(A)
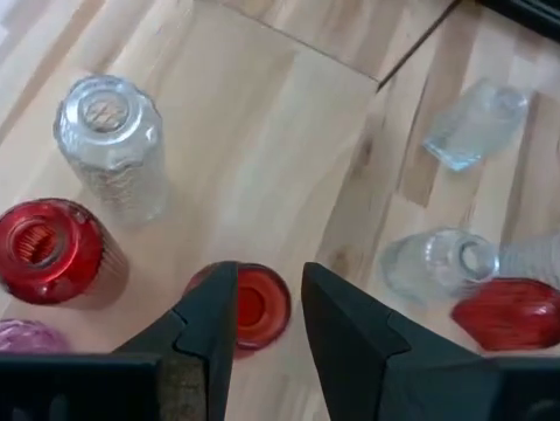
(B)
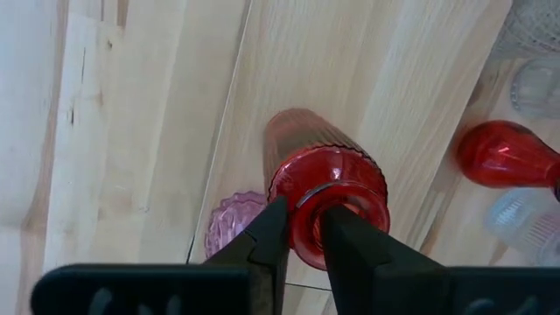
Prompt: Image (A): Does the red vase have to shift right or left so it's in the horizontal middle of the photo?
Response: left

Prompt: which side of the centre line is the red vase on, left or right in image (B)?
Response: right

